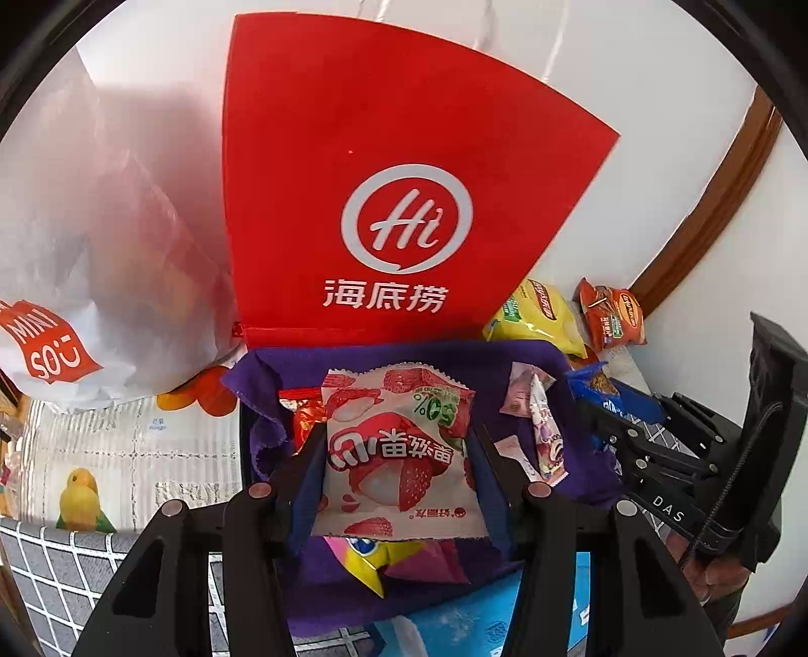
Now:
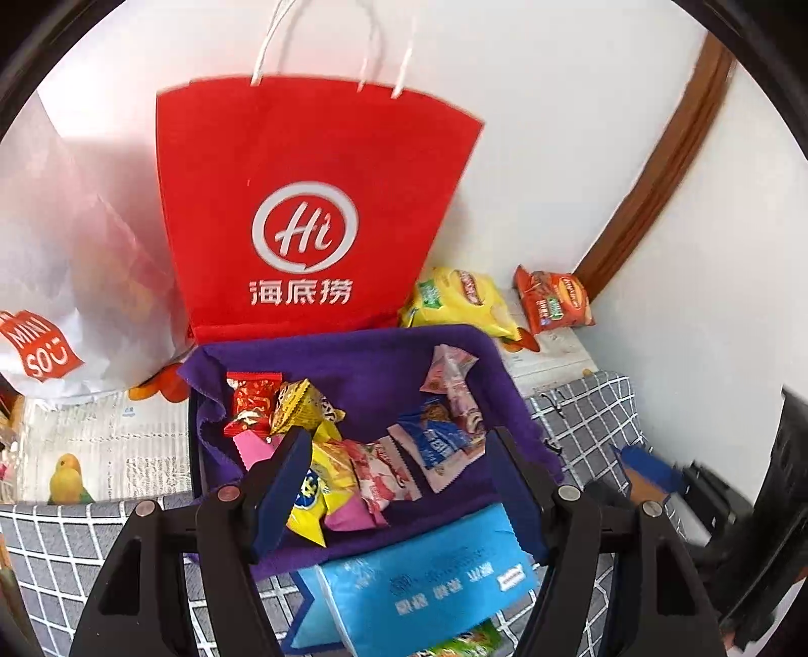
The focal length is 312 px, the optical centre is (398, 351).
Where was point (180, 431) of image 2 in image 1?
[223, 452]
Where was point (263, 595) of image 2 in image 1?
[329, 642]
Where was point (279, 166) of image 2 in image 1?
[392, 138]
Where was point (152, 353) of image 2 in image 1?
[190, 357]
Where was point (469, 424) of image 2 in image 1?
[552, 452]
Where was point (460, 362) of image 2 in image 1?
[542, 383]
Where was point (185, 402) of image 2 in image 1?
[230, 417]
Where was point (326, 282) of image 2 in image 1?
[419, 287]
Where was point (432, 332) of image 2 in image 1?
[511, 348]
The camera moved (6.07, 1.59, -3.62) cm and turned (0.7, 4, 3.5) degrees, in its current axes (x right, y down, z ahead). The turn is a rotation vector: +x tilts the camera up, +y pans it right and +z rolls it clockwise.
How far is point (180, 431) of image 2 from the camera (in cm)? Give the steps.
Match in image 1: (223, 452)
Lens distortion: too large to triangulate
Depth ≈ 23.7 cm
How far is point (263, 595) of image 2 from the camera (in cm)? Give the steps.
Match in image 1: (329, 642)
Lens distortion: too large to triangulate
Depth ≈ 17.0 cm
